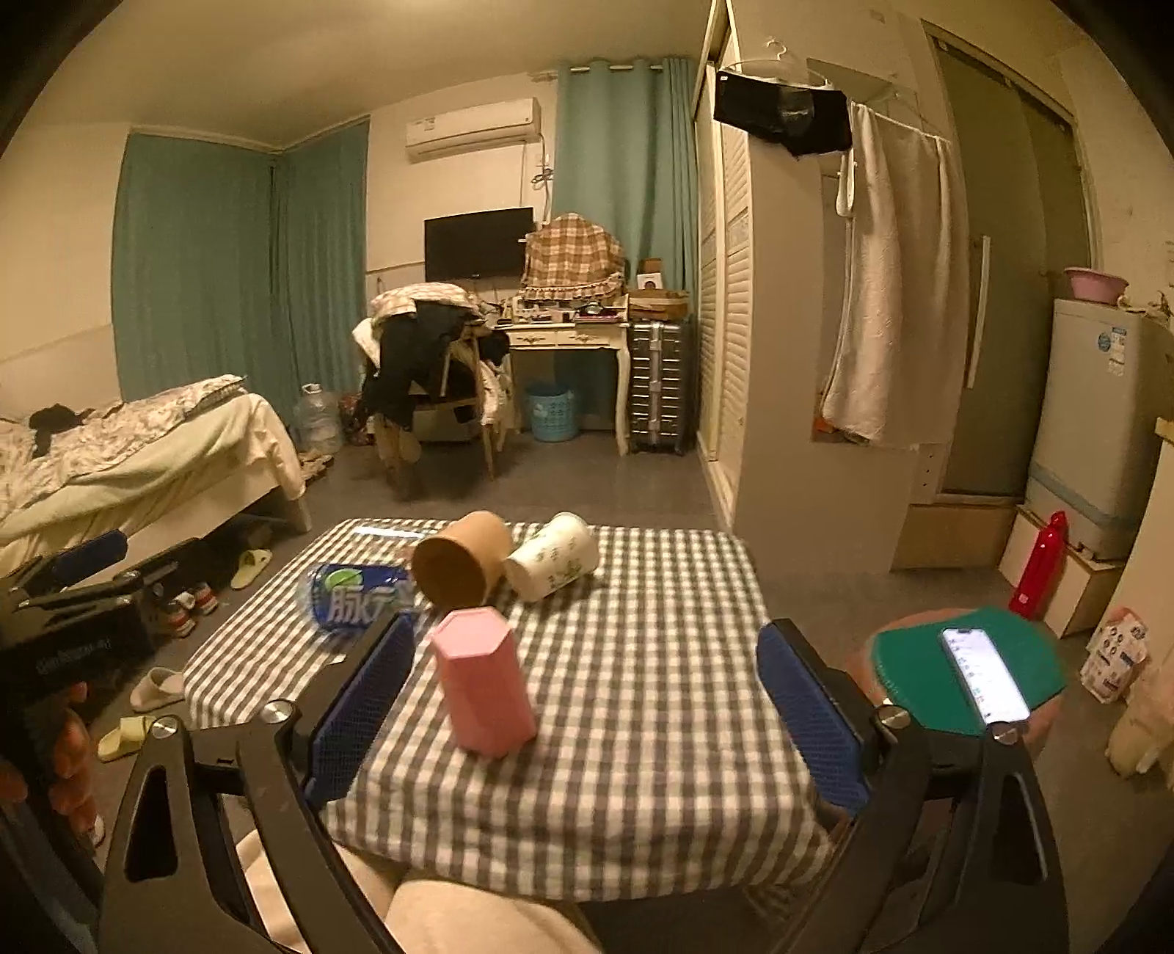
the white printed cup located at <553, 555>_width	0.06 m.
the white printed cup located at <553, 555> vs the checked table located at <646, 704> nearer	The checked table.
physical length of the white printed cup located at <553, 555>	0.10 m.
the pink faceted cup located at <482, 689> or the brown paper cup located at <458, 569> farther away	The brown paper cup.
